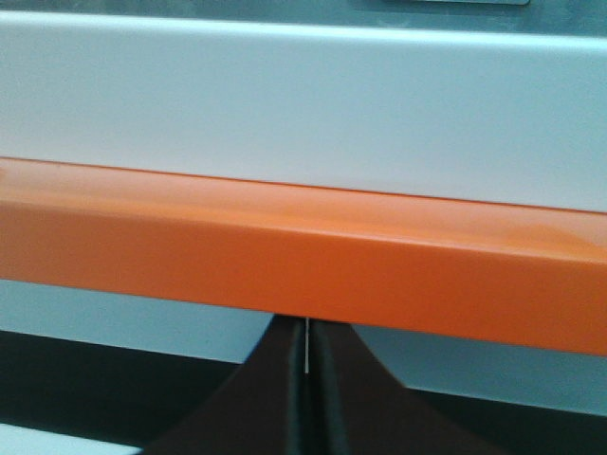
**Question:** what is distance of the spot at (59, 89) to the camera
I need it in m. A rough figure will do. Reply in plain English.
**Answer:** The spot at (59, 89) appears at a camera distance of 0.11m.

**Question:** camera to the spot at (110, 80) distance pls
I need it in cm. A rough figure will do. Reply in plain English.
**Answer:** From the viewpoint of this photo, the spot at (110, 80) is 11cm away.

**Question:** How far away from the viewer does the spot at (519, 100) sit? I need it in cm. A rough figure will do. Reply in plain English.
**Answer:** The spot at (519, 100) sits 10cm from the camera.

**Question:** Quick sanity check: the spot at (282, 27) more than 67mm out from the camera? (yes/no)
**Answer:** Yes.

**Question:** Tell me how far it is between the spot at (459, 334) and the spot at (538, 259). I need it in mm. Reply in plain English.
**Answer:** The distance of the spot at (459, 334) from the spot at (538, 259) is about 22mm.

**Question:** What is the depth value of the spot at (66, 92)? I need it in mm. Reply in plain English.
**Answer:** The spot at (66, 92) sits 114mm from the camera.

